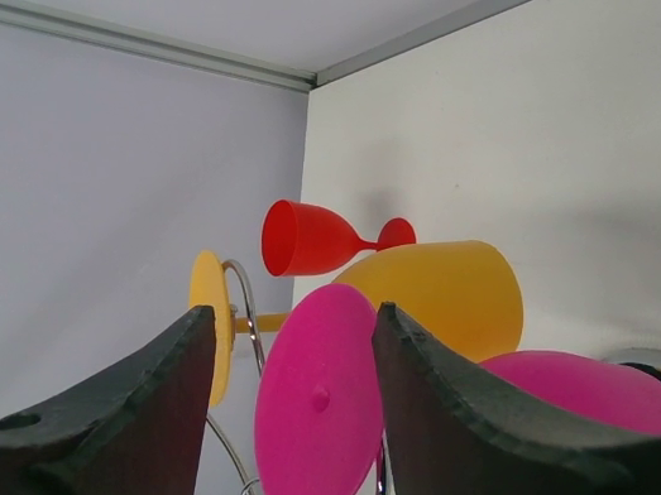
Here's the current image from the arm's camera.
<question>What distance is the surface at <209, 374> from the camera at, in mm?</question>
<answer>approx. 132 millimetres</answer>
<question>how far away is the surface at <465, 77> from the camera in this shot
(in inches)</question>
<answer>approx. 24.0 inches</answer>
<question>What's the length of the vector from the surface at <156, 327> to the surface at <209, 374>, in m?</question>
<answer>approx. 0.727 metres</answer>
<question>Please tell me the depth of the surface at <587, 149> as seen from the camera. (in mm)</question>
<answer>approx. 481 millimetres</answer>
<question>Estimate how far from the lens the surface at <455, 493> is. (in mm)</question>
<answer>approx. 76 millimetres</answer>
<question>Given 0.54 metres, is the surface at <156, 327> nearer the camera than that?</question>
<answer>no</answer>
